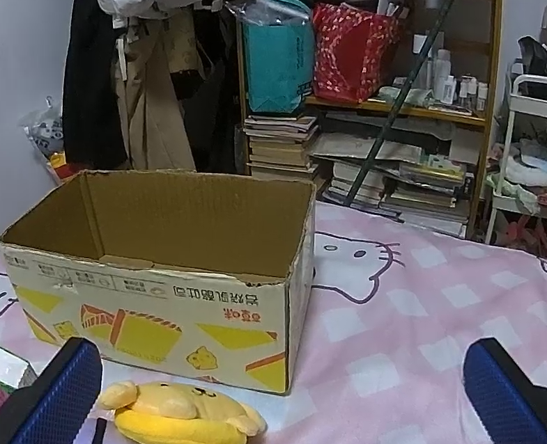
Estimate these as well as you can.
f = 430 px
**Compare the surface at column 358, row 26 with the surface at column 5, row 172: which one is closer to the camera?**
The surface at column 358, row 26.

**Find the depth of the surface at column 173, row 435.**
22.0 centimetres.

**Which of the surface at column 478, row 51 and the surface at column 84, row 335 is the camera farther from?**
The surface at column 478, row 51.

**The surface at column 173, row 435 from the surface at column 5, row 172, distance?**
126.2 centimetres.

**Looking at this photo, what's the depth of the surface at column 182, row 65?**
117.2 centimetres.

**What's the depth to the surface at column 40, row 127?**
113.6 centimetres.

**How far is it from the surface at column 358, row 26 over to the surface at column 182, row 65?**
51.5 centimetres.

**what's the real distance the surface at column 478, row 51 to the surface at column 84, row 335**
120.0 centimetres.

